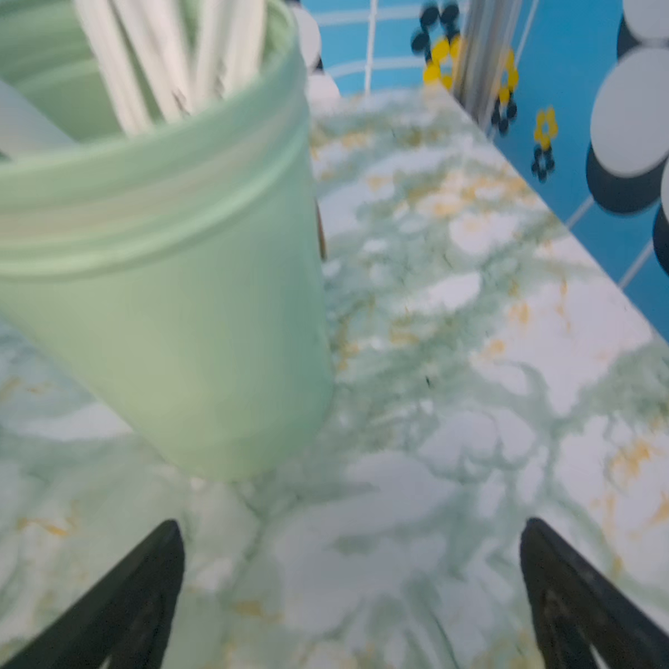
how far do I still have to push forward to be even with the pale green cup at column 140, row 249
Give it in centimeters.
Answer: 1.4
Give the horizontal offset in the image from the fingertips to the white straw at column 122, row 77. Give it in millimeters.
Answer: 69 to the left
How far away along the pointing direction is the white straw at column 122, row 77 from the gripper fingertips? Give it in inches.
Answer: 2.8
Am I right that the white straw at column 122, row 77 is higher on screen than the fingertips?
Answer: yes
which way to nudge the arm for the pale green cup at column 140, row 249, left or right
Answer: left
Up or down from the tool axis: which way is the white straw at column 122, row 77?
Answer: up
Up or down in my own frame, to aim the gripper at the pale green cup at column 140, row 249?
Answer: up
